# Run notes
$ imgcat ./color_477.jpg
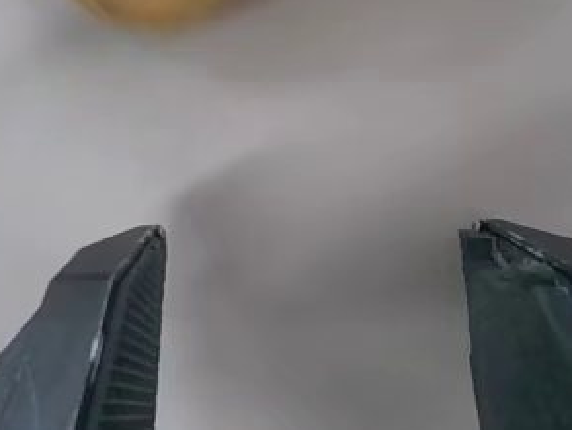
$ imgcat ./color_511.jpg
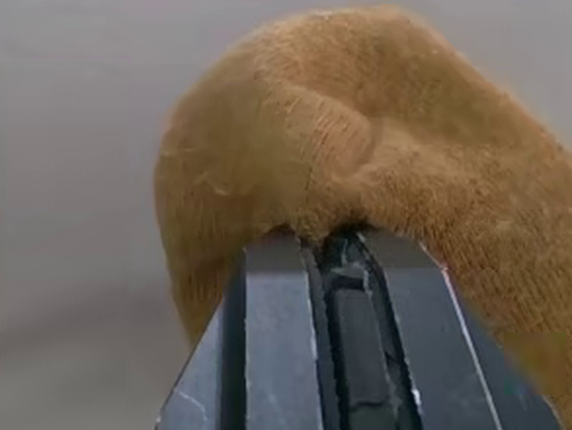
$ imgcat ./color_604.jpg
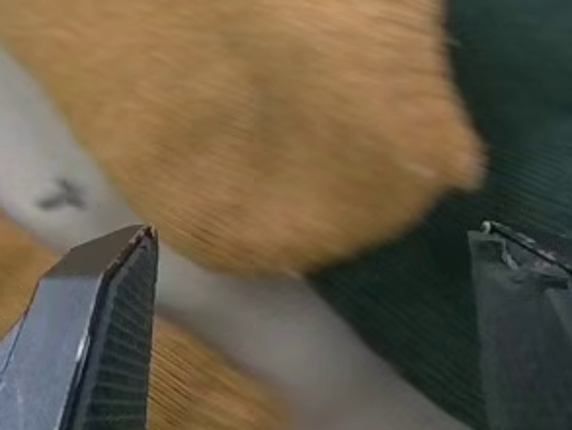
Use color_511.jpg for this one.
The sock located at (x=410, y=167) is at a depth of 10.9 centimetres.
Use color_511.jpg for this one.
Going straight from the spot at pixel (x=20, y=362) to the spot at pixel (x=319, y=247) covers 7.1 centimetres.
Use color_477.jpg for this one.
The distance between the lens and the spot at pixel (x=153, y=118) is 11.6 centimetres.
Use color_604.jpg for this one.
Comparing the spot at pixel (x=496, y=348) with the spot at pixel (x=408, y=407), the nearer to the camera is the spot at pixel (x=496, y=348).
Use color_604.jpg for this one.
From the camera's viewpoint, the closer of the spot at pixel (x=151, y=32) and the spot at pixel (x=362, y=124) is the spot at pixel (x=362, y=124).
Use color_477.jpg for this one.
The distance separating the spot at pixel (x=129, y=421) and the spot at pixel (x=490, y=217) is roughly 5.6 centimetres.
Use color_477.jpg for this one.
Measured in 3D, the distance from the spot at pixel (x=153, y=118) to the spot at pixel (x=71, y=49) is 1.7 centimetres.
